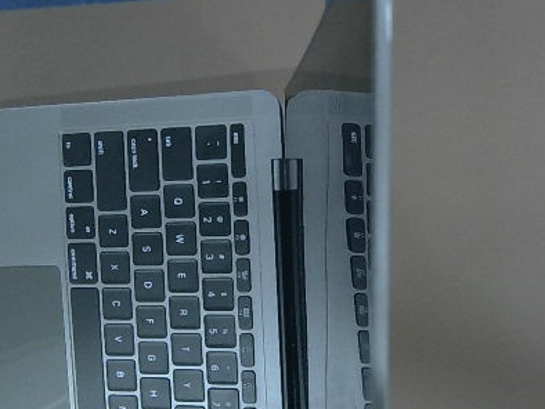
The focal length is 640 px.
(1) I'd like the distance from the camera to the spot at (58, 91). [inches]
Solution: 14.3 inches
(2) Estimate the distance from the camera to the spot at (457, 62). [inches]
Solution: 12.6 inches
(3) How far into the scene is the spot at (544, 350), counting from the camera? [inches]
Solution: 12.4 inches
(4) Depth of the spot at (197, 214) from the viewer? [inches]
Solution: 13.5 inches
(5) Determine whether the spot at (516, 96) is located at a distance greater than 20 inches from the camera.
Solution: No
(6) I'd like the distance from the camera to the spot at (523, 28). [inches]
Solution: 12.4 inches
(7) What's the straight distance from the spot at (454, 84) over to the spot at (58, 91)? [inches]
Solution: 8.3 inches
